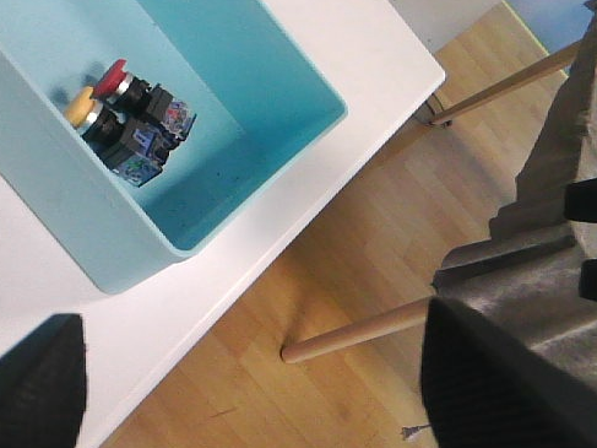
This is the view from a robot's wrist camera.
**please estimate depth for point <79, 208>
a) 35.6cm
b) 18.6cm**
a

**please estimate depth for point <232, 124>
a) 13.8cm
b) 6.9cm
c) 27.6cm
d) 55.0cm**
d

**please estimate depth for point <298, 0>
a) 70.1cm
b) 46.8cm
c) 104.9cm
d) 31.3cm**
a

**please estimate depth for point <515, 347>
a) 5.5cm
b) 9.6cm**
b

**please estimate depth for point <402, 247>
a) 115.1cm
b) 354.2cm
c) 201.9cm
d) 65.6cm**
c

